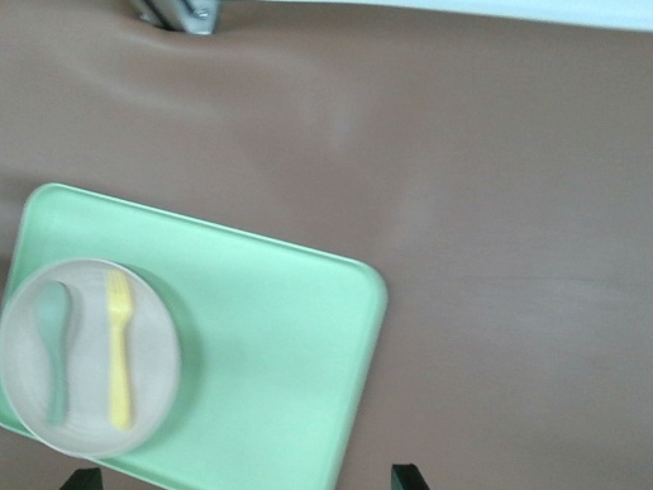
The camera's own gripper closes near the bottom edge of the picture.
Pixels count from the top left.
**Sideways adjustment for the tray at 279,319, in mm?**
12 millimetres to the right

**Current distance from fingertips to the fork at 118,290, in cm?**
about 35.4 centimetres

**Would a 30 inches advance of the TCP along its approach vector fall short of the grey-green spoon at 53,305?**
no

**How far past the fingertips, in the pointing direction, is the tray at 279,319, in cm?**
about 31.0 centimetres

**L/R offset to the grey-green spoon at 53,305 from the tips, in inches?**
8.2 inches to the left

